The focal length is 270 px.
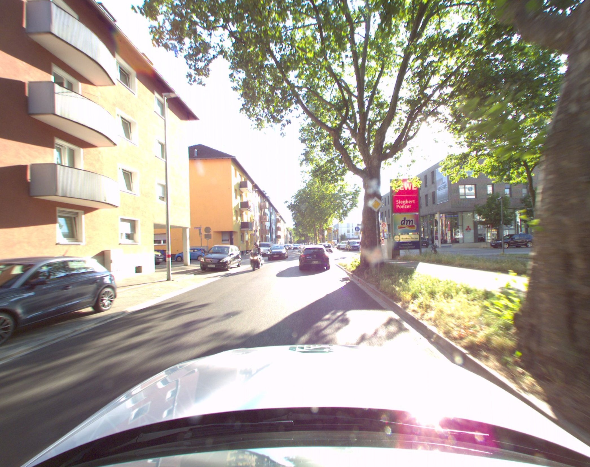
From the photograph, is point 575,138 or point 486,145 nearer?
point 575,138

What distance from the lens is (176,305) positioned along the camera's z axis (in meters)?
7.53

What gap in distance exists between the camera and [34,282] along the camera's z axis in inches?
206

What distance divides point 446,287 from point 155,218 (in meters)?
16.5

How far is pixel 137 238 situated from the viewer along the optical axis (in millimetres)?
15553

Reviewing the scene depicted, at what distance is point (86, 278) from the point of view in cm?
658

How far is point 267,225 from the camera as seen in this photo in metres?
68.0

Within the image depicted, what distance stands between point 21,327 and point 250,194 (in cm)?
4229

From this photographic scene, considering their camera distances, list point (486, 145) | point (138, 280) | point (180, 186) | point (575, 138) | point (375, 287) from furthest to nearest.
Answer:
point (180, 186) > point (138, 280) > point (375, 287) > point (486, 145) > point (575, 138)

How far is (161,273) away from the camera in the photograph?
1596cm

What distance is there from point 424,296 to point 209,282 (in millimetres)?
9173

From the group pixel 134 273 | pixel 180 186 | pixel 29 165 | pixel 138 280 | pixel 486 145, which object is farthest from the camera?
pixel 180 186

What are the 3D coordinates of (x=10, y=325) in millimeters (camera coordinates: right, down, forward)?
(-4986, 1603, 5025)

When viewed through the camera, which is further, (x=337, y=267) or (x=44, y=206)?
(x=337, y=267)

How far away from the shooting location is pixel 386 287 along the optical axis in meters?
7.29

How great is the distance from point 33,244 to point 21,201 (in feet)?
4.70

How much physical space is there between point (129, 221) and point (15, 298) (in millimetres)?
10902

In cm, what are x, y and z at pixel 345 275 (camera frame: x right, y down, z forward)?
(243, 196, 1272)

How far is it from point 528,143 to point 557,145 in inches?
13.2

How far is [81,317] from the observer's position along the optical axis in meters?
6.62

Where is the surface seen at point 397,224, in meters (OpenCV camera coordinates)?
(7.91, -0.66, 20.54)

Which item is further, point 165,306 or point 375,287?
point 375,287

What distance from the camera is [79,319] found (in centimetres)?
636
